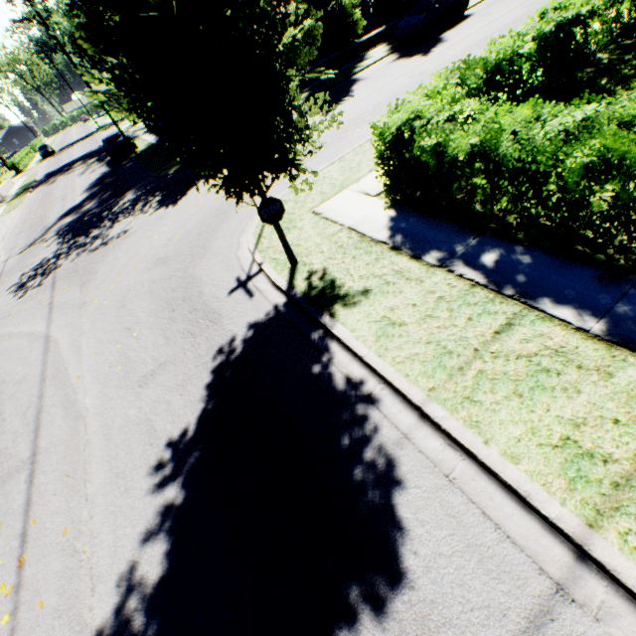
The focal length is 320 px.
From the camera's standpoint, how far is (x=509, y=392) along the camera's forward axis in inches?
145

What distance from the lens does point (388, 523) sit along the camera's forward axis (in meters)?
3.31

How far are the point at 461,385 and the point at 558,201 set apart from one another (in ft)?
9.53

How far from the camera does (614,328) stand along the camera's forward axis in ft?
12.5

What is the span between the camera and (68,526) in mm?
4504

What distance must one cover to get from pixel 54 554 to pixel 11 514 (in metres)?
1.44

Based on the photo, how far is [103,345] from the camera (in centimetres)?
744

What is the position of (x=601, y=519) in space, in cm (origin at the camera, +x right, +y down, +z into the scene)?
(244, 173, 274)

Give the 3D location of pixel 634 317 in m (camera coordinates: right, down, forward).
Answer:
(3.79, -0.01, 3.80)

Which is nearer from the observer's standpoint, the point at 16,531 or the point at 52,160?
the point at 16,531

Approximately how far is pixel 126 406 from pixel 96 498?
154 centimetres

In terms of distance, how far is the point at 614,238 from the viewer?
13.1ft

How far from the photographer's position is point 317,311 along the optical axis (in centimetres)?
569

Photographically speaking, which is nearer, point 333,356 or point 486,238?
point 333,356

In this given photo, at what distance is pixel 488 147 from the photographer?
4695 millimetres

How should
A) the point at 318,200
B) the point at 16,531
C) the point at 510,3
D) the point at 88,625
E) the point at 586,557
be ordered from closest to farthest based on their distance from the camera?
1. the point at 586,557
2. the point at 88,625
3. the point at 16,531
4. the point at 318,200
5. the point at 510,3

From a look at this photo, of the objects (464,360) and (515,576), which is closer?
(515,576)

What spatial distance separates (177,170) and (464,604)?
1891cm

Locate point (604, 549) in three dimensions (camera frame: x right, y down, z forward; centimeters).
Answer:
(236, 190, 262)

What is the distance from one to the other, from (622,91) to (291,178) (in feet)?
27.4

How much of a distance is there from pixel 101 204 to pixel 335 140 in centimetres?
1346

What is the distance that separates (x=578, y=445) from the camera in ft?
10.3

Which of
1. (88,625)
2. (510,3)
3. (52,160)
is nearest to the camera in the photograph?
(88,625)
